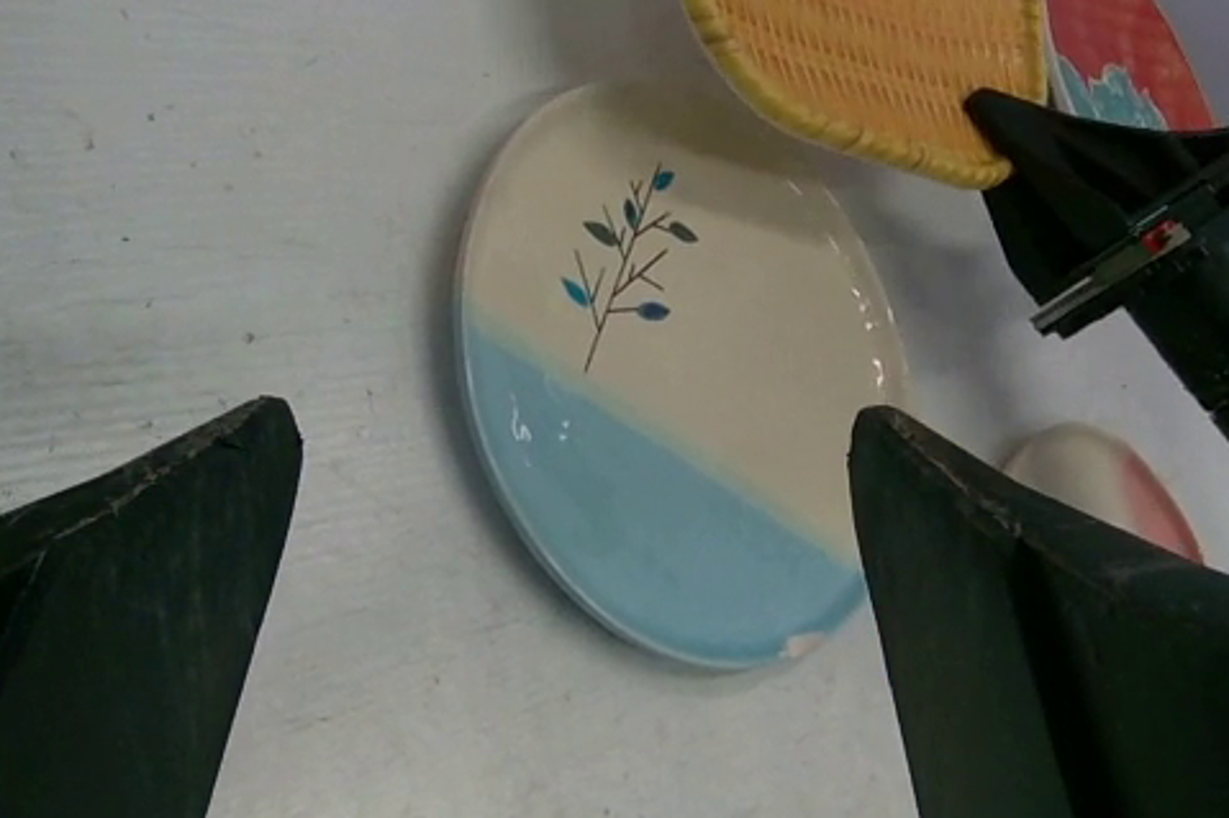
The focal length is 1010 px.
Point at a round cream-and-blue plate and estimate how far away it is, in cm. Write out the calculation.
Pixel: (678, 339)
Endpoints: (682, 85), (682, 660)
Apparent size = 660 - 85 = 575 px
True size ~ 20.8 cm
Distance from the camera = focal length * true size / apparent size = 1010 * 20.8 / 575 = 36.5 cm
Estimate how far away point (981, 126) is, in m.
0.396
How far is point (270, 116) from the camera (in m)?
0.287
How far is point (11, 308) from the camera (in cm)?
23.3
